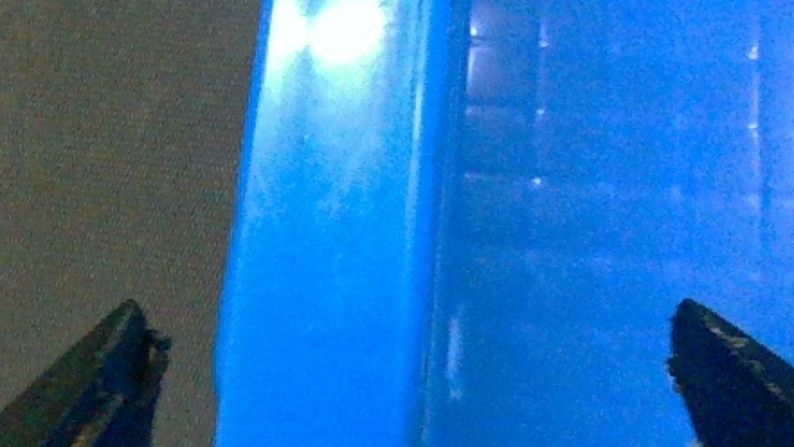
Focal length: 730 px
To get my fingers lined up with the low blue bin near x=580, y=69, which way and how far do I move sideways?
Estimate: 6.4 cm to the right.
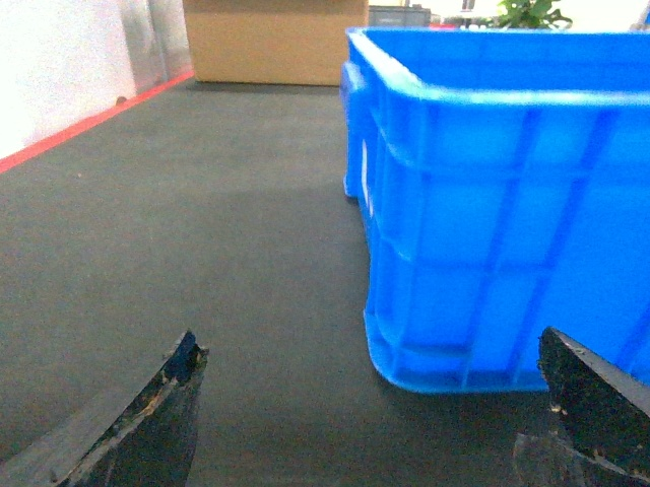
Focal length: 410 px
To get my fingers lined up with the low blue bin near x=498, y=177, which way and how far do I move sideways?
Estimate: 5.9 cm to the right.
